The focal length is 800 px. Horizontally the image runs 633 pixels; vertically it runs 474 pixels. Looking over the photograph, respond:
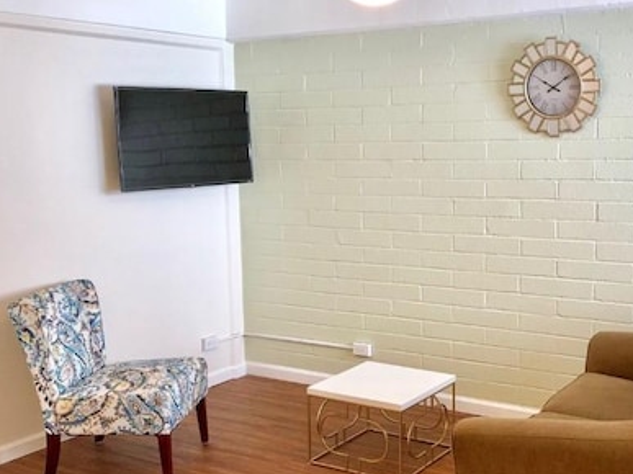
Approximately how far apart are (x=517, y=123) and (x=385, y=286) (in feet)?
4.22

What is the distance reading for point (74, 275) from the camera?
4.45 meters

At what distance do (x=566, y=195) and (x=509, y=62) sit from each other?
2.53 feet

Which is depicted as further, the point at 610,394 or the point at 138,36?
the point at 138,36

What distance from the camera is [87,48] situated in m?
4.42

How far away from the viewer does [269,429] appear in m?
4.48

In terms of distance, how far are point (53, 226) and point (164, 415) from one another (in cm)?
126

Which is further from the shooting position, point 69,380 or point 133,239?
point 133,239

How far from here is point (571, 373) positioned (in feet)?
13.9

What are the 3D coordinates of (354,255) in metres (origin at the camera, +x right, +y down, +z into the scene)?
(0.23, 0.12, 4.98)

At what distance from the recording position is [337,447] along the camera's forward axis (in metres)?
4.13

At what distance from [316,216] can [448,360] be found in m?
1.23

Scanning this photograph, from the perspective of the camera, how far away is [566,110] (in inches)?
160

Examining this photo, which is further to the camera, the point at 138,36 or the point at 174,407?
the point at 138,36

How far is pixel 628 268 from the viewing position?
3983 mm

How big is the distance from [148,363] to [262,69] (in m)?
2.06

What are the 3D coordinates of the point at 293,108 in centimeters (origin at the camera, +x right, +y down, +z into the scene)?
(-14, -81, 510)

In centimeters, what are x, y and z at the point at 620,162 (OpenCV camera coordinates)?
(153, -37, 394)

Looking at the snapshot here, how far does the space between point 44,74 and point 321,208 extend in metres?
1.77

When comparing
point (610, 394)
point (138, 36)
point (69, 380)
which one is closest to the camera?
point (610, 394)

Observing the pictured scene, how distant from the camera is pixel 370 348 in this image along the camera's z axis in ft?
16.3

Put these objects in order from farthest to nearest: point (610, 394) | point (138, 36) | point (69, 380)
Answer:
point (138, 36)
point (69, 380)
point (610, 394)

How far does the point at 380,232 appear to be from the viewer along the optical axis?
485 centimetres
